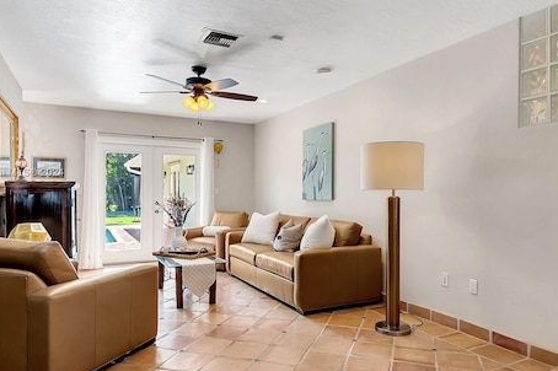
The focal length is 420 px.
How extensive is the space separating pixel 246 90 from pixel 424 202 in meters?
2.58

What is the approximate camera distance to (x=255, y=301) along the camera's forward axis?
4.51m

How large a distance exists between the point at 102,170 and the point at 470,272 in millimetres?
5467

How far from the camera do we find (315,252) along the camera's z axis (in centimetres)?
405

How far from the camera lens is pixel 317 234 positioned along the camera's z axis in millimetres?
4361

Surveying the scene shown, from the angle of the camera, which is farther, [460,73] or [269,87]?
[269,87]

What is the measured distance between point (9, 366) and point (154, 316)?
3.27 ft

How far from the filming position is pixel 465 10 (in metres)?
2.82

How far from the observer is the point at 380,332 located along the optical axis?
3456 millimetres

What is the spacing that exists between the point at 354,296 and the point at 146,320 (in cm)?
199

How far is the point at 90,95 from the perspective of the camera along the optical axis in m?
5.63

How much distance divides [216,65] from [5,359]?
2.89 metres

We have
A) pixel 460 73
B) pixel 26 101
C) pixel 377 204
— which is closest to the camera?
pixel 460 73

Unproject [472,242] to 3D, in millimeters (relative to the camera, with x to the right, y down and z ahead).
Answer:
(1552, 457, 3327)

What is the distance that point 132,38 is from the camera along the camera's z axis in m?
3.45

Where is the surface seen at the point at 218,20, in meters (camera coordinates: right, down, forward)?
(-0.44, -1.20, 3.05)

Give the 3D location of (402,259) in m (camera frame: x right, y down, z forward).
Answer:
(1.20, 0.72, 4.07)

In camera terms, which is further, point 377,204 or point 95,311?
point 377,204

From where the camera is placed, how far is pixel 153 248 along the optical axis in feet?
23.1

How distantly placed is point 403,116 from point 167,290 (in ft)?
10.7

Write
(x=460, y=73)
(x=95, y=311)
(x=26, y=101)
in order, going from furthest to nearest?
(x=26, y=101), (x=460, y=73), (x=95, y=311)

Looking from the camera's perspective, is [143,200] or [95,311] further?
[143,200]

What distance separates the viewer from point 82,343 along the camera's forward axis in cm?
260
